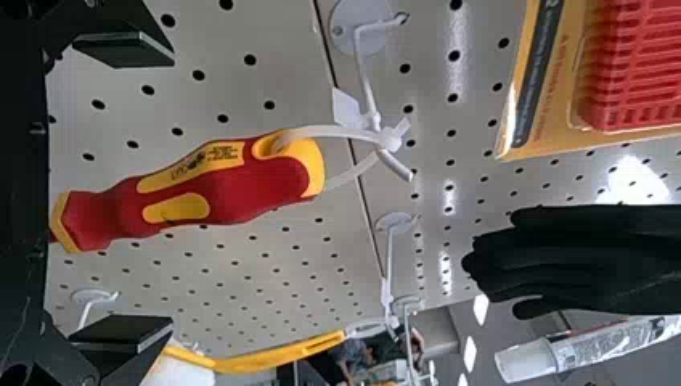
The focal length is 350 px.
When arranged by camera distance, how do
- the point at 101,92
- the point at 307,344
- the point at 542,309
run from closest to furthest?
the point at 101,92 < the point at 307,344 < the point at 542,309

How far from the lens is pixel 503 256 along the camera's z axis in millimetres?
238

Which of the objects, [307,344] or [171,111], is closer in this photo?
[171,111]

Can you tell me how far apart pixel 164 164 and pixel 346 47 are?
0.452 ft

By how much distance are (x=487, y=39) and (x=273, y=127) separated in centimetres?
13.6

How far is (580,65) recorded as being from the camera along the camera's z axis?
12.3cm

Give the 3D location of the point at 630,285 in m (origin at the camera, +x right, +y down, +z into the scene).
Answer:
(0.191, 0.062, 0.227)

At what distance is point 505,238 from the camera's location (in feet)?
0.808

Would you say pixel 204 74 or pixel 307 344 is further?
pixel 307 344

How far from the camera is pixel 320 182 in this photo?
126 millimetres

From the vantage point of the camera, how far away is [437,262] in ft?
1.252

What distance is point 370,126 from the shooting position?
13.6cm

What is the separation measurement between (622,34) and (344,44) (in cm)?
12.0

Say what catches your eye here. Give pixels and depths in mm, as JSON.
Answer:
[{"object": "screwdriver handle", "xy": [241, 182], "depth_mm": 117}, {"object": "black glove", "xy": [579, 258], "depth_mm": 228}]

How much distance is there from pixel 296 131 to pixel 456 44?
0.416ft

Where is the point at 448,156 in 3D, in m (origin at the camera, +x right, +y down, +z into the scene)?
(0.082, -0.026, 0.263)

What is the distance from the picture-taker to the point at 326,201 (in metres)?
0.279

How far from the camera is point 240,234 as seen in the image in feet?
0.952
